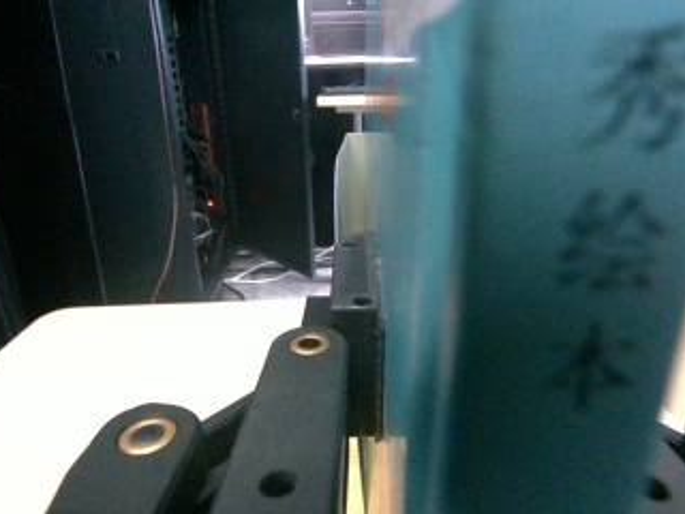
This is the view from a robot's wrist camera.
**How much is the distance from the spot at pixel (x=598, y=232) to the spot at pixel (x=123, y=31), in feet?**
About 5 feet

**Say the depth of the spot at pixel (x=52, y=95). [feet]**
About 4 feet

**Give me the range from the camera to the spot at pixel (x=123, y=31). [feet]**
About 4 feet

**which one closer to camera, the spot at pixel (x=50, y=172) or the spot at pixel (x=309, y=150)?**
The spot at pixel (x=50, y=172)

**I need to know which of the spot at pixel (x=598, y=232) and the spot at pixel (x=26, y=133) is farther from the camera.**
The spot at pixel (x=26, y=133)

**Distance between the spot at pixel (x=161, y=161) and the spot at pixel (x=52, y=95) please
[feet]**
About 1 foot

